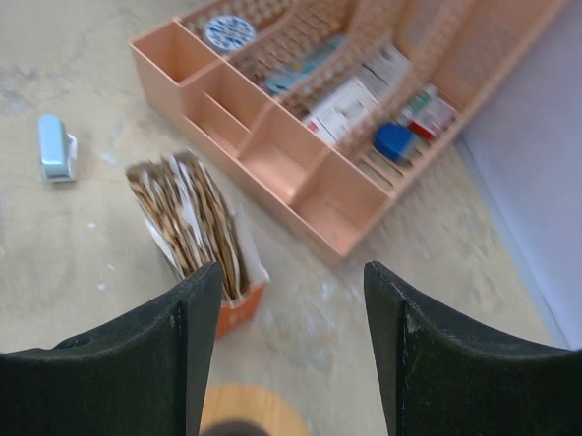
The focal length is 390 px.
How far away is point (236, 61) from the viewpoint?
454mm

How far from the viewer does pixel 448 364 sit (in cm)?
6.7

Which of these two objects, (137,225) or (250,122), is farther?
(250,122)

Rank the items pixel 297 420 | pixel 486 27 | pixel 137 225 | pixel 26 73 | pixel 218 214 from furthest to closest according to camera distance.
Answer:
pixel 26 73 → pixel 486 27 → pixel 137 225 → pixel 218 214 → pixel 297 420

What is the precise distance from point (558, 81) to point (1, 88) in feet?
2.16

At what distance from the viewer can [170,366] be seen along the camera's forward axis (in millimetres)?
88

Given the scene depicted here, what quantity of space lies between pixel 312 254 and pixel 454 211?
20.2 centimetres

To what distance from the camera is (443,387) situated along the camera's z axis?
6.9 cm

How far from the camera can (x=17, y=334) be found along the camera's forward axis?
362 millimetres

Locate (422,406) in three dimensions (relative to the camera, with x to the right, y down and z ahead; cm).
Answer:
(2.8, 4.1, 8.2)

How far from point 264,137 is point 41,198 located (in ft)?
0.84

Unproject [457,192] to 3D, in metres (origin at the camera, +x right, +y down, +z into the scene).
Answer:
(0.221, -0.033, 0.510)

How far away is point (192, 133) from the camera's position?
0.46 meters

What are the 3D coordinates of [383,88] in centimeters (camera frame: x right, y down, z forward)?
(12.9, -17.9, 53.7)

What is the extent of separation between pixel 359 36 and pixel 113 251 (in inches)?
14.96

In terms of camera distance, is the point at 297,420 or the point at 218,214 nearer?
the point at 297,420

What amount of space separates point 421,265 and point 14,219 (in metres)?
0.46

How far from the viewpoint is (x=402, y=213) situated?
483mm

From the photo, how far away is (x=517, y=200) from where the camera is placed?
1.635 feet

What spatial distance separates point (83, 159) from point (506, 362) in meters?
0.49

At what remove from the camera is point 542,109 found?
0.45 m

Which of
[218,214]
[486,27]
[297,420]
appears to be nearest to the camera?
[297,420]

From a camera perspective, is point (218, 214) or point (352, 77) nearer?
point (218, 214)
